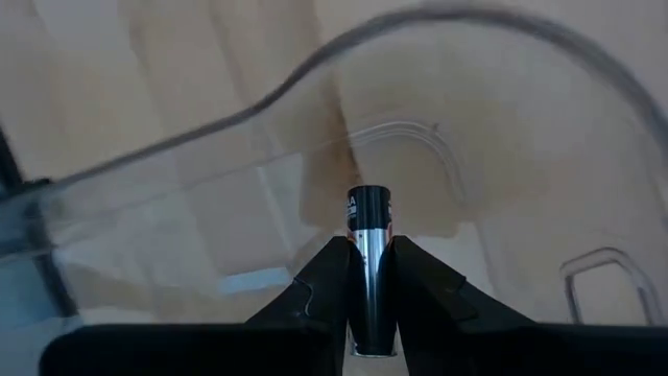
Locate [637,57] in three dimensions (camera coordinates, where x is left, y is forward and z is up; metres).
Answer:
(-0.109, 0.122, 0.048)

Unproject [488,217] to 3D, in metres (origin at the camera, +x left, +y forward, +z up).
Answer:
(-0.064, 0.143, -0.012)

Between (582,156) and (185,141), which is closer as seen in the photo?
(582,156)

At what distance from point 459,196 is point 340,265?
0.08 meters

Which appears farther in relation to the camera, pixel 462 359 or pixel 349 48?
pixel 349 48

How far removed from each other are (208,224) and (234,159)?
3.8 cm

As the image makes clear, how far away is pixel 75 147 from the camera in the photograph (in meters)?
0.19

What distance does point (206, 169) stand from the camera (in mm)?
170

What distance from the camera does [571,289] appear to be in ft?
0.46

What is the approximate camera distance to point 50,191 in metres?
0.20

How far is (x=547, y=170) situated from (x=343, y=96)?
8.9 cm

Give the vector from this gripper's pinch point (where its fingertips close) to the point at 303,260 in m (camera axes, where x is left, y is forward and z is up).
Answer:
(0.027, 0.057, -0.016)

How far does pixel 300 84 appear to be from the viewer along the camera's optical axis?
15.1 centimetres

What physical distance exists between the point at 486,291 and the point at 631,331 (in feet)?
0.40

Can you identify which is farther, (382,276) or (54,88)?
(54,88)

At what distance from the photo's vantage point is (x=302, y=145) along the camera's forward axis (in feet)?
0.51

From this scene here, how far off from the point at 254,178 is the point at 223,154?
2.0cm

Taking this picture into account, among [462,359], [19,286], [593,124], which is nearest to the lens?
[462,359]

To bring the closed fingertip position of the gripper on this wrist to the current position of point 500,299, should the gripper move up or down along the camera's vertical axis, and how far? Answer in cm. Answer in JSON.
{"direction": "down", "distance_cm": 2.9}

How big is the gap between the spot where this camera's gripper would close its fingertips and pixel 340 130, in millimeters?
62

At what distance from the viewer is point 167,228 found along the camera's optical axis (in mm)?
182

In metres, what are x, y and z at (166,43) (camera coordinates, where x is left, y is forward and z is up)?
(0.082, 0.163, 0.071)

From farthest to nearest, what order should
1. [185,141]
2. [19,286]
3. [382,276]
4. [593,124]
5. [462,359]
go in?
[19,286] → [185,141] → [593,124] → [382,276] → [462,359]

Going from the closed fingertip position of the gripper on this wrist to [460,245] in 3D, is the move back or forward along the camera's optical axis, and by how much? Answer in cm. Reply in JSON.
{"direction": "forward", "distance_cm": 3.9}

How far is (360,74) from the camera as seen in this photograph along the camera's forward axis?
14.5cm

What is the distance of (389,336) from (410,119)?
90mm

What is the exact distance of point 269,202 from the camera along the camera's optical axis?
165mm
